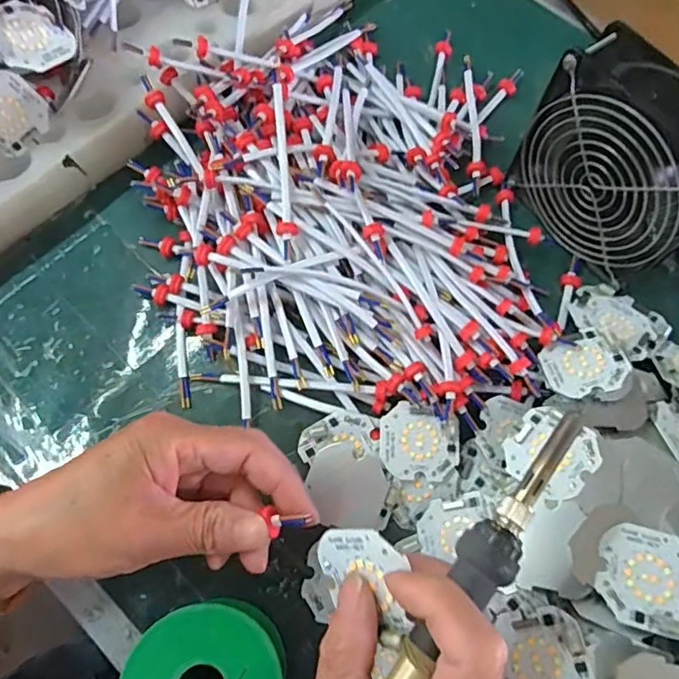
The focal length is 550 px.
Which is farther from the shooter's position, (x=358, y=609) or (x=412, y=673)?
(x=358, y=609)

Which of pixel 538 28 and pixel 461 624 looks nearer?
pixel 461 624

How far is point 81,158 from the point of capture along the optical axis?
14.69 inches

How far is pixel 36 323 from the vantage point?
364 mm

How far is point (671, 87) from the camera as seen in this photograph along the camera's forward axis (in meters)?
0.30

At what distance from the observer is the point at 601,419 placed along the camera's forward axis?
31.5 centimetres

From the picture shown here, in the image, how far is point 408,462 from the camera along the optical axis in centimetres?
32.0

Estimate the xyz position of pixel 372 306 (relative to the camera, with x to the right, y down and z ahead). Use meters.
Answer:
(0.021, -0.020, 0.338)

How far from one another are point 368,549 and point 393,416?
125 millimetres

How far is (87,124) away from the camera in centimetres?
37.7

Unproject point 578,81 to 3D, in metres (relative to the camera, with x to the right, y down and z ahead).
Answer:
(0.137, -0.147, 0.317)

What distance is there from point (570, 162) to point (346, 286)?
0.533ft

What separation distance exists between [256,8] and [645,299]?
35.7cm

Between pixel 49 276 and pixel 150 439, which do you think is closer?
pixel 150 439

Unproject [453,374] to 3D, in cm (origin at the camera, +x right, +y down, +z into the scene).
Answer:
(7.0, 2.2, 33.1)

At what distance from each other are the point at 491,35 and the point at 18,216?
396 mm

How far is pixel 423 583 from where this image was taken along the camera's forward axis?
0.18 meters

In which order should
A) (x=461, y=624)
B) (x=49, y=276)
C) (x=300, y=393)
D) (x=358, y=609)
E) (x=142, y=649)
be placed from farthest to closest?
(x=49, y=276), (x=300, y=393), (x=142, y=649), (x=358, y=609), (x=461, y=624)

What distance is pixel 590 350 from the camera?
33.6 cm

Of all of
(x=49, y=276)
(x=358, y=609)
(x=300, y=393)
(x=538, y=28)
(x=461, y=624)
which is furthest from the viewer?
(x=538, y=28)

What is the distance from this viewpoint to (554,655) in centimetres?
25.6

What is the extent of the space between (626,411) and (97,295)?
344 millimetres

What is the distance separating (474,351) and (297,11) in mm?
310
